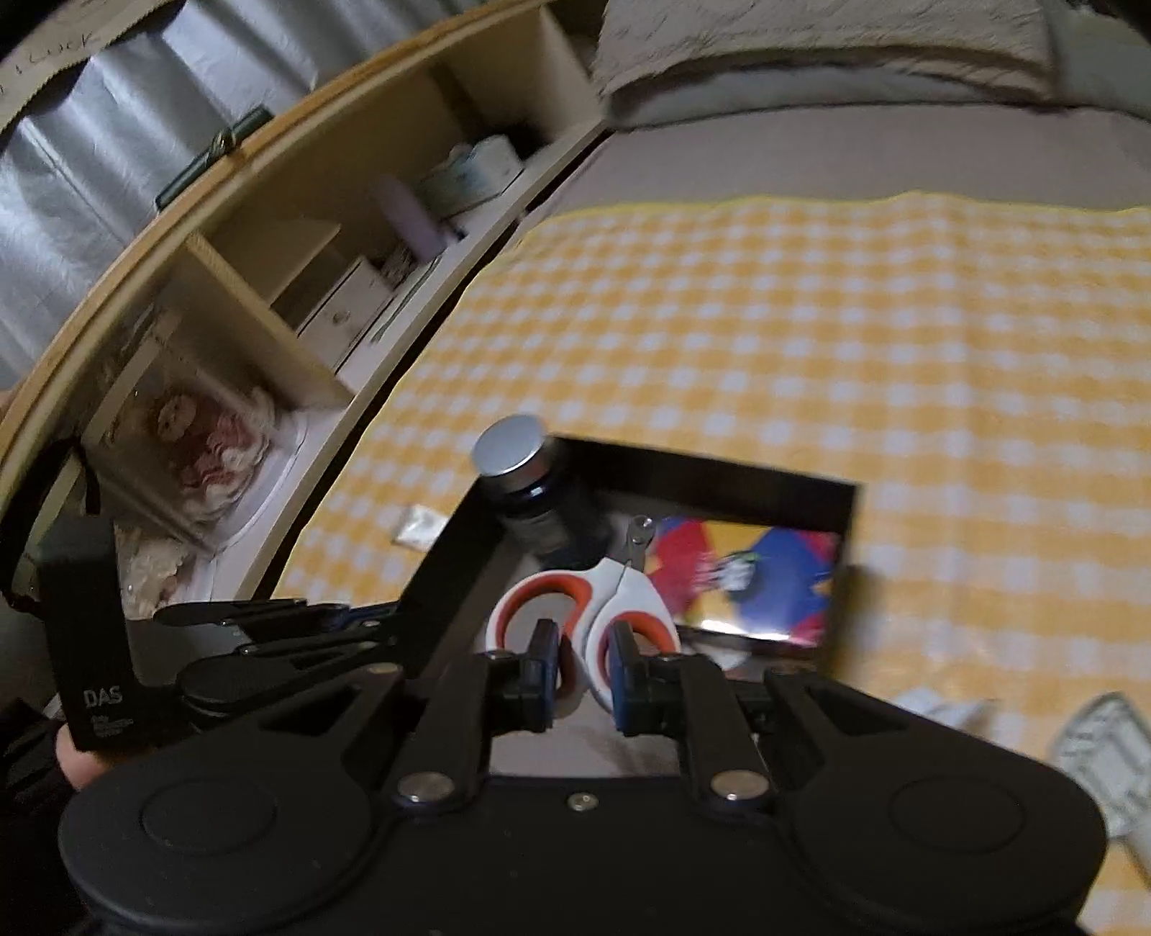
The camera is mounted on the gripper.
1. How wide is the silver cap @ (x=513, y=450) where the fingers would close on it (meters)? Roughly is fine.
0.04 meters
